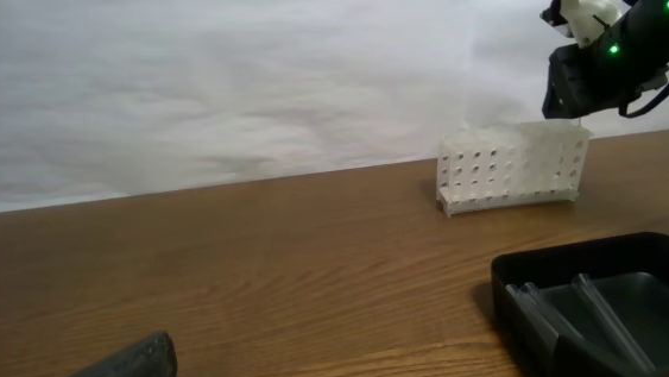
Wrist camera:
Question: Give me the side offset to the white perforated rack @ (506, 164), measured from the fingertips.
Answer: Right 17 cm

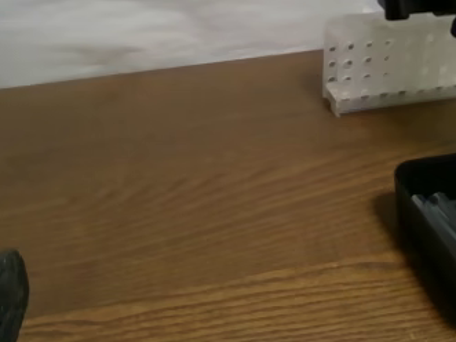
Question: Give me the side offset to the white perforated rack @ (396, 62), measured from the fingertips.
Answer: Right 15 cm

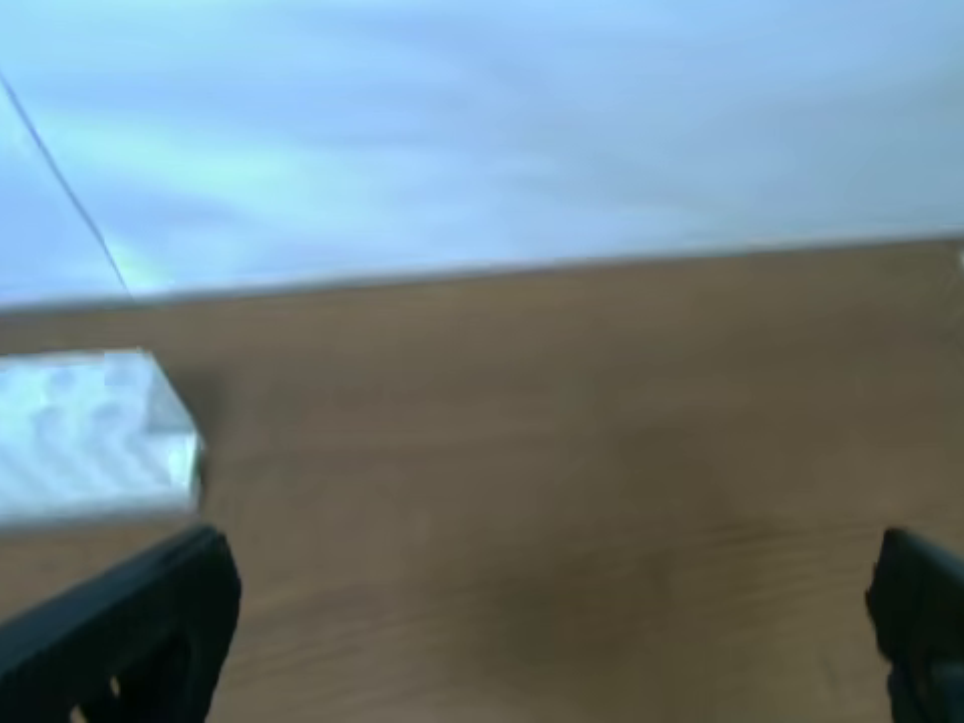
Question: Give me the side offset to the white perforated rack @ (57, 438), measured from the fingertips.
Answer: Left 27 cm

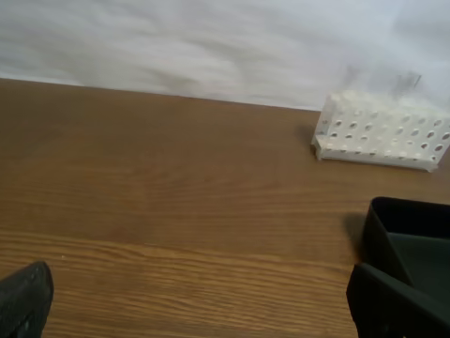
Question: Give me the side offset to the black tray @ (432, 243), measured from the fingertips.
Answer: Right 25 cm

